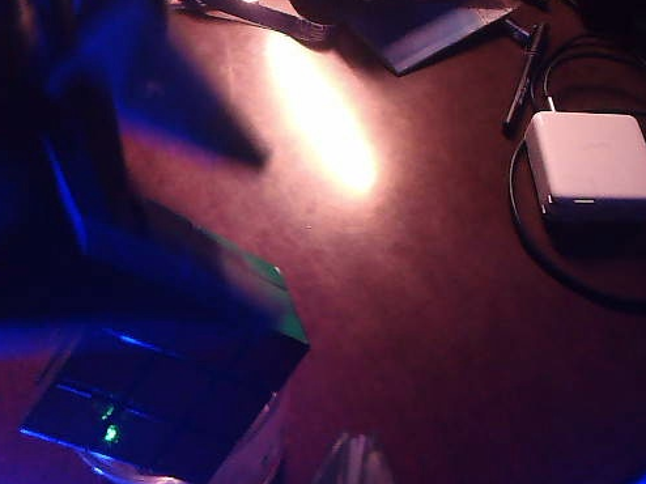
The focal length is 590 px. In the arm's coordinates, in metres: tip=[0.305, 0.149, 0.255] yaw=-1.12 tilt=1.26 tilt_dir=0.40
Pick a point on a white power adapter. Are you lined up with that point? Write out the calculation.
White power adapter: at (593, 166)
Going straight down, the gripper lands: below the picture
Gap right in the picture ≈ 0.153 m
Gap up in the picture ≈ 0.250 m
Picture right, in the arm's axes = (cos(yaw), sin(yaw)) = (cos(-1.12), sin(-1.12)) = (0.436, -0.900)
Picture up, in the arm's axes = (-sin(yaw), cos(yaw)) = (0.900, 0.436)
Move = gap right * picture right + gap up * picture up = 0.153 * (0.436, -0.900) + 0.250 * (0.900, 0.436) = (0.292, -0.029) m
Target = tip + move = (0.305, 0.149) + (0.292, -0.029) = (0.597, 0.120) m
Distance to move = sqrt(0.292^2 + (-0.029)^2) = 0.293 m
Lined up (within 0.02 m)? 0.293 >= 0.02, so no
